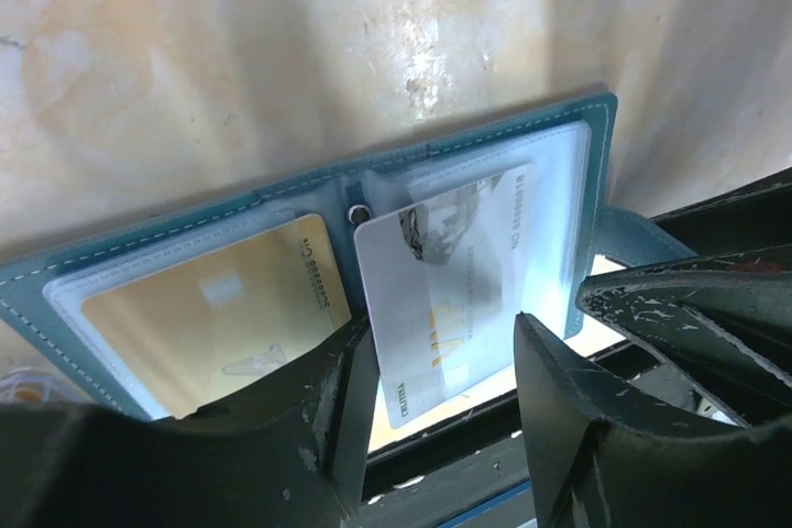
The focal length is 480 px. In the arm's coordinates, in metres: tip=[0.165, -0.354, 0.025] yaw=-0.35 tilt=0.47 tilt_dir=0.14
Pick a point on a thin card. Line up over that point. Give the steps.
Thin card: at (443, 250)
Spot straight below the gripper: (442, 324)
Offset right in the picture ≈ 0.000 m
Offset up in the picture ≈ 0.029 m
Picture right, in the arm's axes = (cos(yaw), sin(yaw)) = (cos(-0.35), sin(-0.35)) = (0.939, -0.343)
Picture up, in the arm's axes = (-sin(yaw), cos(yaw)) = (0.343, 0.939)
Move = offset right · picture right + offset up · picture up = 0.000 · (0.939, -0.343) + 0.029 · (0.343, 0.939) = (0.010, 0.027) m
New position = tip + move = (0.165, -0.354) + (0.010, 0.027) = (0.175, -0.327) m
Length of the move = √(0.010² + 0.027²) = 0.029 m
Lined up to begin with (within 0.02 m)? 0.029 ≥ 0.02, so no
